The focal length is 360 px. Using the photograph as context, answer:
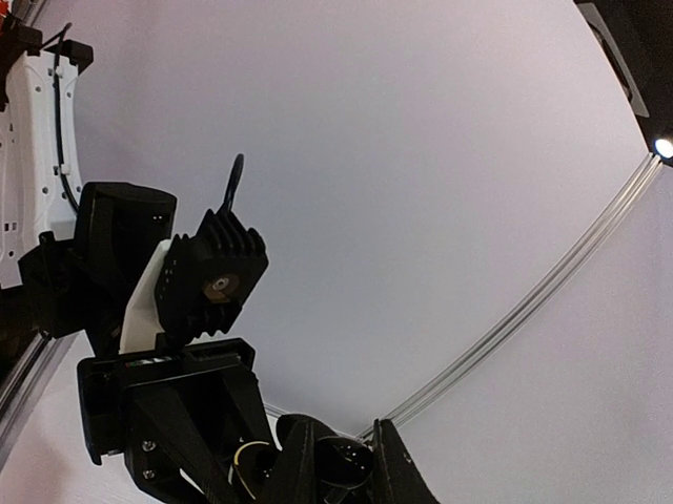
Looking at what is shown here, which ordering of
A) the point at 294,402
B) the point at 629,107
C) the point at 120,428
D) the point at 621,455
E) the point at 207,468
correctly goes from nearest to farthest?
the point at 207,468 → the point at 120,428 → the point at 621,455 → the point at 629,107 → the point at 294,402

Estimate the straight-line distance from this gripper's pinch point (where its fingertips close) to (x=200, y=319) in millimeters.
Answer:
83

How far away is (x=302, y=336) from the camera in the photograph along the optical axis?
647mm

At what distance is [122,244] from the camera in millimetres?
195

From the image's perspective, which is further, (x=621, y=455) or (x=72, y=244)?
(x=621, y=455)

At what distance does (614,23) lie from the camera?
142.5cm

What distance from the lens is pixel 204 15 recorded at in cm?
37.8

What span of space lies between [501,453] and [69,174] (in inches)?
29.57

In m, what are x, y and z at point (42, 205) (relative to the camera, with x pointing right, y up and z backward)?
(-0.230, 0.036, -0.212)

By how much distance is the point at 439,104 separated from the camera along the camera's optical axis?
0.477 meters

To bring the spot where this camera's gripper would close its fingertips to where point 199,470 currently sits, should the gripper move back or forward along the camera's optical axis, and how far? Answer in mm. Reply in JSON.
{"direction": "forward", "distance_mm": 22}

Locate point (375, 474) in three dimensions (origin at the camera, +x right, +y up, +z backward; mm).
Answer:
(9, -55, -77)

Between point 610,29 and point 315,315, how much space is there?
7.817ft

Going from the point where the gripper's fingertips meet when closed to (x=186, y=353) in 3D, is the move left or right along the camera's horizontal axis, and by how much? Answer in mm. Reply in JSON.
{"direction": "left", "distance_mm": 80}

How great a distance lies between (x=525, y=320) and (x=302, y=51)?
66.0cm

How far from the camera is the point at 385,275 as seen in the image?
60.8 centimetres

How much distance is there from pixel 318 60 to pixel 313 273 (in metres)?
0.329

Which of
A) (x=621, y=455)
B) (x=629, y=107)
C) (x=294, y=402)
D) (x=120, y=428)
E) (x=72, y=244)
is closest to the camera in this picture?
(x=120, y=428)

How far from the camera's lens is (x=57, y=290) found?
0.662ft

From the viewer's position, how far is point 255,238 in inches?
5.53

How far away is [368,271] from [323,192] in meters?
0.159

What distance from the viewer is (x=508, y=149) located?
0.525m

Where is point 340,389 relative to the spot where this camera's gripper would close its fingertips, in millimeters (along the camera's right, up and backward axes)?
(3, -243, -637)

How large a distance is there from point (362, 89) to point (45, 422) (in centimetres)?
61.9

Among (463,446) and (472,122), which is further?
(463,446)

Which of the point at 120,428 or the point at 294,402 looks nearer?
the point at 120,428

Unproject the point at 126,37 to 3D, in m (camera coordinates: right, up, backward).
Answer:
(-0.290, 0.294, -0.373)
